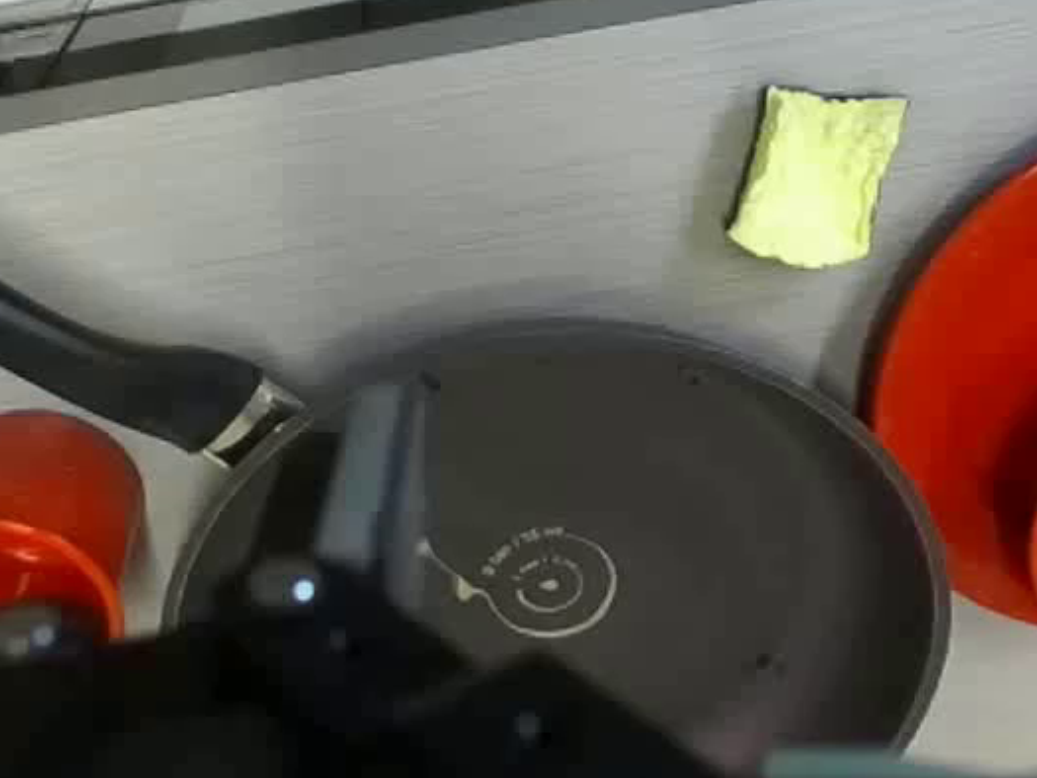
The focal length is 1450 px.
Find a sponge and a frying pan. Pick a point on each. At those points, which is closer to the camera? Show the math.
Sponge: pixel (828, 139), depth ≈ 52.2 cm
Frying pan: pixel (680, 538), depth ≈ 61.9 cm
Comparison: 52.2 < 61.9
Answer: sponge
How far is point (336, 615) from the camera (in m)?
0.113
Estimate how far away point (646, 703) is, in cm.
66.4
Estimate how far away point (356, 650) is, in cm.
10.9
